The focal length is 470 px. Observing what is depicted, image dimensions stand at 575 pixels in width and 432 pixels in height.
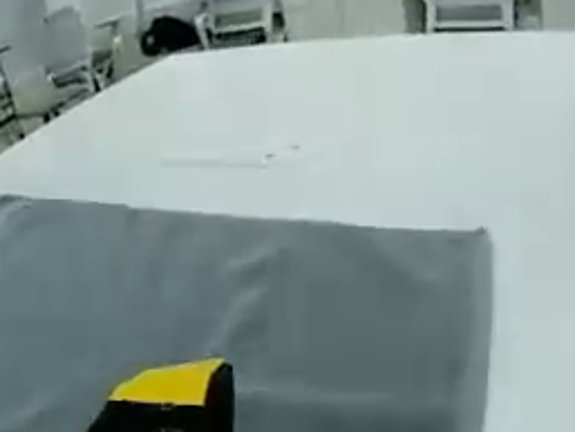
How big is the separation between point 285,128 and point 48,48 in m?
3.540

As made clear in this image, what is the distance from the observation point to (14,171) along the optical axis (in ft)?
2.505

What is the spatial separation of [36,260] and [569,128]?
2.069ft

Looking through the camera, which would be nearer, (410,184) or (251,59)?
(410,184)

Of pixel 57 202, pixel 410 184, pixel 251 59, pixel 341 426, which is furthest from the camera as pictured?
pixel 251 59

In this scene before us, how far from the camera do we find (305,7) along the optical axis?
2767mm

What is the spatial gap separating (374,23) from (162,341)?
2.639 m

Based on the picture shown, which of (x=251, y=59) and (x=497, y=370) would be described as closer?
(x=497, y=370)

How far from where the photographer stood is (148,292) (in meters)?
0.401

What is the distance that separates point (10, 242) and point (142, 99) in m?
0.502

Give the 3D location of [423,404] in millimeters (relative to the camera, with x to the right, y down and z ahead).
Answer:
(73, 110, 251)

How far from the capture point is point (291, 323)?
335 mm

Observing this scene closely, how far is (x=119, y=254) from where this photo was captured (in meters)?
0.463

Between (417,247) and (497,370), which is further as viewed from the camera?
(417,247)

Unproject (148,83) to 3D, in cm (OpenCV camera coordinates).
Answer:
(-34.0, -29.9, 107.1)

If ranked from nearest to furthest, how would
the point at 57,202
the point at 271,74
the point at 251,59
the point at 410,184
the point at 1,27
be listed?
the point at 410,184 < the point at 57,202 < the point at 271,74 < the point at 251,59 < the point at 1,27

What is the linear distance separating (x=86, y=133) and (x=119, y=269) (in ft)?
1.651

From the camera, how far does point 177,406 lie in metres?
0.088

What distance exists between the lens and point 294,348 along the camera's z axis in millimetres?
315

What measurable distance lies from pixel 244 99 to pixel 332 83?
152mm

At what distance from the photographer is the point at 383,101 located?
65.6 cm

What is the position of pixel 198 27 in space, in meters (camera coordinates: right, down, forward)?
(-0.570, -1.082, 2.641)

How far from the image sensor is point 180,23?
2.631 meters
